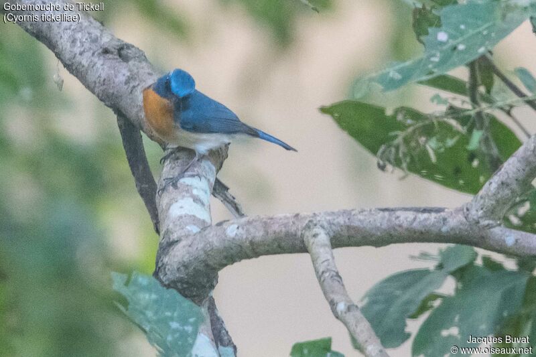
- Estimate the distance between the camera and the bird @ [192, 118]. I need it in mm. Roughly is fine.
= 839
